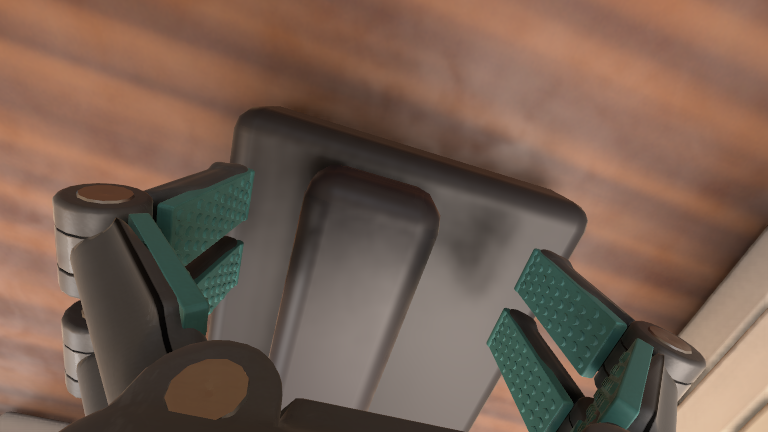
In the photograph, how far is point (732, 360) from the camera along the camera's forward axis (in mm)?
191

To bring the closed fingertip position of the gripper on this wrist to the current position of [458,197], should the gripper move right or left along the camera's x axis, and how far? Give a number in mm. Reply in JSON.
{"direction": "right", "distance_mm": 35}

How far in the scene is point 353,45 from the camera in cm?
16.1

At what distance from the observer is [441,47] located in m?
0.161

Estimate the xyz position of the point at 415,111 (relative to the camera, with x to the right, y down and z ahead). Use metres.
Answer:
(0.018, -0.059, 0.172)

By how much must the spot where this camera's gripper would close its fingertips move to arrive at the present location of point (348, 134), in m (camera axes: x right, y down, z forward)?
(-0.016, -0.058, 0.015)

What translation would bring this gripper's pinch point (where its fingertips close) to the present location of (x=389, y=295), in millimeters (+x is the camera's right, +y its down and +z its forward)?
(2, 11, -7)

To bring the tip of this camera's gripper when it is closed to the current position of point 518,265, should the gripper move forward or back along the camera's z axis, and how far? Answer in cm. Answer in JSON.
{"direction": "forward", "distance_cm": 2.9}

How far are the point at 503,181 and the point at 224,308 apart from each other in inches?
6.28

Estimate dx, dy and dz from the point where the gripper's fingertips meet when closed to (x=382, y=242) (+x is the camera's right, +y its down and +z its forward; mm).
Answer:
(0, -11, -15)

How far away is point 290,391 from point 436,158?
12.8cm

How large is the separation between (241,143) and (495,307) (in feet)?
0.492

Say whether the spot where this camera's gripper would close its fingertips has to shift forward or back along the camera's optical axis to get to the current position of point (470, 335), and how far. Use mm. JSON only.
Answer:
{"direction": "forward", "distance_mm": 45}

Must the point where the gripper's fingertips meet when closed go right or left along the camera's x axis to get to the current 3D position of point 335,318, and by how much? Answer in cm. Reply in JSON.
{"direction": "left", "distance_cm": 1.9}

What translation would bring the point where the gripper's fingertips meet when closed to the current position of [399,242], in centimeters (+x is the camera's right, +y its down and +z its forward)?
(0.6, -1.1, -1.5)

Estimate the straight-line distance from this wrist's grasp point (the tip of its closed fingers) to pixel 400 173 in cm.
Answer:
4.2

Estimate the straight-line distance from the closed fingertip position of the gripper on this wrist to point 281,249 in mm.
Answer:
56

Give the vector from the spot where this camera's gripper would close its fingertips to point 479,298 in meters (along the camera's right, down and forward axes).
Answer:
(0.051, 0.023, 0.036)

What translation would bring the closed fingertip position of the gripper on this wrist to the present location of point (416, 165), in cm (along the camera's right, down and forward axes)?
(1.5, -4.4, 1.4)

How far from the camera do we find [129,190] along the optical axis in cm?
6.9
